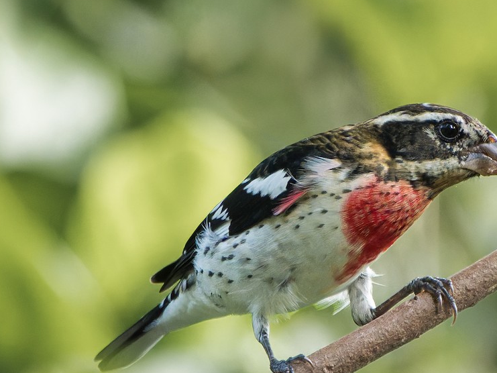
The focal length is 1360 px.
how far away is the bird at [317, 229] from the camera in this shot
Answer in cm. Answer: I'd say 50.7 cm.
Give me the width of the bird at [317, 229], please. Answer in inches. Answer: Close to 2.9 in.
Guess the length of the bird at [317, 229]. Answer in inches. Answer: It's 6.8 in long.
